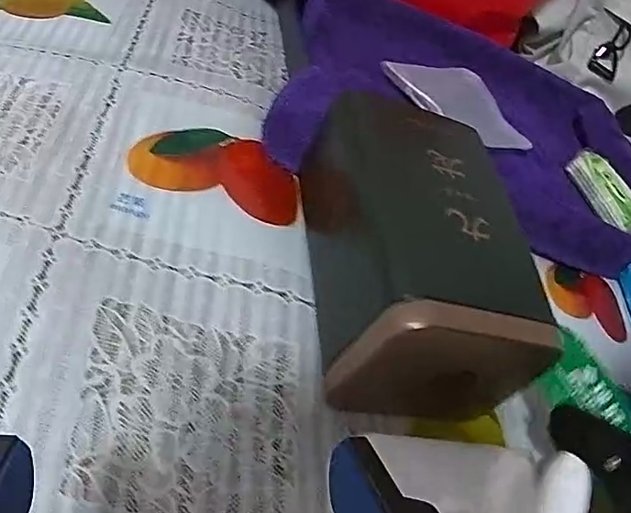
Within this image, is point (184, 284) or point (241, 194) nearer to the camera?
point (184, 284)

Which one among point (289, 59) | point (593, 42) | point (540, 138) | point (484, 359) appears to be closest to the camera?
point (484, 359)

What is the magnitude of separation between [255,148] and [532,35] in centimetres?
38.2

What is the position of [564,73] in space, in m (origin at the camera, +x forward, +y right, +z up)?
(0.503, 0.255, 0.180)

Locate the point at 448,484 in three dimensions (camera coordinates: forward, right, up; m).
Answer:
(0.172, 0.046, -0.072)

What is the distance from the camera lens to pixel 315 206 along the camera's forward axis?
0.247 metres

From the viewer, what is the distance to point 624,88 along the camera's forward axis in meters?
0.495

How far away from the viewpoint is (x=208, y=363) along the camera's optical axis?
197 mm

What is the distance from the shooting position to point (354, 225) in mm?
207

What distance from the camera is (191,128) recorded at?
0.272m

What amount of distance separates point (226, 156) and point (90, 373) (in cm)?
13.3

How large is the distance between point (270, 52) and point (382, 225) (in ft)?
0.681

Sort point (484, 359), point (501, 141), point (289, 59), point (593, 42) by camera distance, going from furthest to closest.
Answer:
point (593, 42) > point (501, 141) > point (289, 59) > point (484, 359)

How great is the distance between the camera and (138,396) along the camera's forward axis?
0.579 feet

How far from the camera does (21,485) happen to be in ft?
0.308

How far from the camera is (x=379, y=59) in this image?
1.308 feet

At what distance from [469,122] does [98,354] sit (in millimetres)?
297

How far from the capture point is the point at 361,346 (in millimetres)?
185

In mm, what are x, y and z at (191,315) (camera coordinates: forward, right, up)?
(206, -46, -22)

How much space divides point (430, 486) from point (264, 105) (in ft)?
0.726

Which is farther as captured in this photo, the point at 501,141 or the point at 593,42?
the point at 593,42

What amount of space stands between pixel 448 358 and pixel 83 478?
4.90 inches
